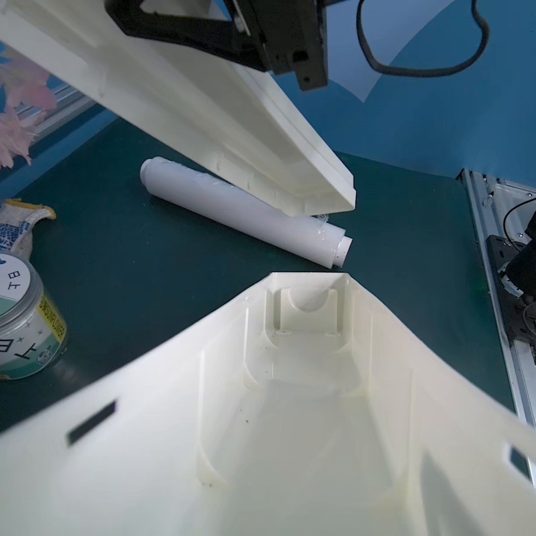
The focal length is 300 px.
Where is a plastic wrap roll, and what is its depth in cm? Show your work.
Location: (313, 239)
Edge pixels: (140, 169), (346, 253)
Span in the image = √((346 - 140)² + (253 - 169)²) = 222 px
Actual span ≈ 31.4 cm
Depth = focal length × actual span / span in the image = 300 × 31.4 / 222 = 42.4 cm
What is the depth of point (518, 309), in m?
0.41
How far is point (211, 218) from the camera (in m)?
0.43
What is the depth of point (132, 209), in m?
0.43
